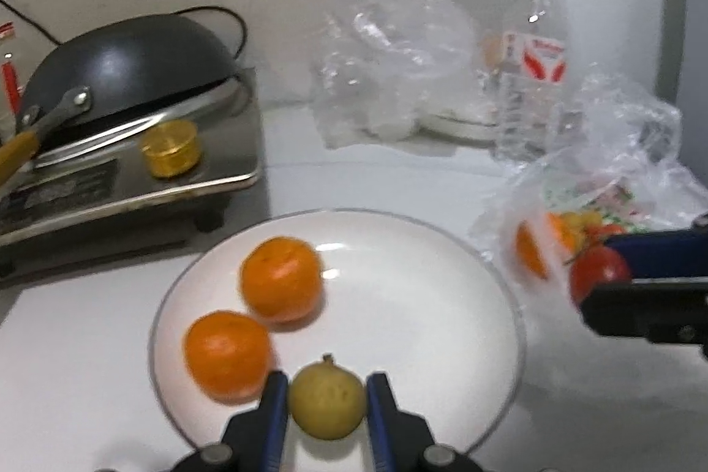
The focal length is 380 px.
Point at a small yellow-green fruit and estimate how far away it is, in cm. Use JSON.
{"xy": [327, 398], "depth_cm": 10.7}
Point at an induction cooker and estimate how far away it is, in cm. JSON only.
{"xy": [132, 183], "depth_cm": 22.0}
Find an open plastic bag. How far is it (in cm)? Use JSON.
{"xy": [628, 165], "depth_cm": 24.3}
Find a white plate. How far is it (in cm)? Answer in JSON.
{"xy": [449, 287], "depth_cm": 20.4}
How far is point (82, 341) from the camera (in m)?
0.207
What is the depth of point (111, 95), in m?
0.278
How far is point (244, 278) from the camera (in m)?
0.180
